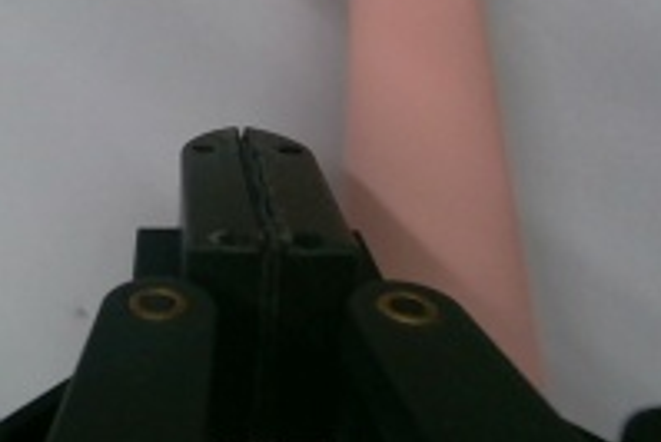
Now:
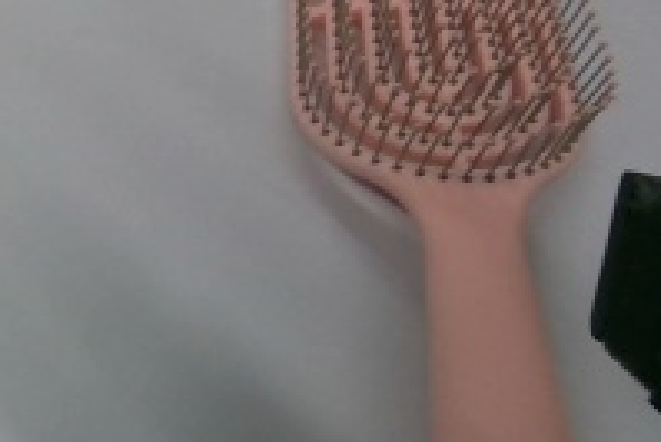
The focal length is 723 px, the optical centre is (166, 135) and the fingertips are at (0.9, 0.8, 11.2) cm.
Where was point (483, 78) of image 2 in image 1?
out of view
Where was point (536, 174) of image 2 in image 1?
out of view
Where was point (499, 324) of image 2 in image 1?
[430, 23]
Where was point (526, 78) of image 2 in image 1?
out of view
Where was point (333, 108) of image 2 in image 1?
out of view
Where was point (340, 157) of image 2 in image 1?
out of view
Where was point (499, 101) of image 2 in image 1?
out of view
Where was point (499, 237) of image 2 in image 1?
out of view
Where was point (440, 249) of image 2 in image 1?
out of view
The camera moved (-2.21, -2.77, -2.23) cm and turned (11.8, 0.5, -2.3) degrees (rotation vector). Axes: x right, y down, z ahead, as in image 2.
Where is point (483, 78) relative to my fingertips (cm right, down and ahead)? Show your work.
Same point in image 1: out of view, so can't triangulate
Estimated depth ≈ 17.4 cm
Right of the camera = (x - centre x) · depth / focal length = (483 - 166) · 17.4 / 723 = 7.6 cm
Down from the camera = (y - centre y) · depth / focal length = (78 - 135) · 17.4 / 723 = -1.4 cm
From the fingertips = (right, down, depth) - fingertips = (7.6, -1.4, 17.4) - (0.9, 0.8, 11.2) = (6.7, -2.2, 6.2) cm
Would the fingertips close on that exact spot? no
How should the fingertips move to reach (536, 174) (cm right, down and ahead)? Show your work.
Same point in image 1: out of view, so can't triangulate
Estimated depth ≈ 15.6 cm
Right of the camera = (x - centre x) · depth / focal length = (536 - 166) · 15.6 / 723 = 8.0 cm
Down from the camera = (y - centre y) · depth / focal length = (174 - 135) · 15.6 / 723 = 0.8 cm
From the fingertips = (right, down, depth) - fingertips = (8.0, 0.8, 15.6) - (0.9, 0.8, 11.2) = (7.1, 0.0, 4.4) cm
Would the fingertips close on that exact spot? no
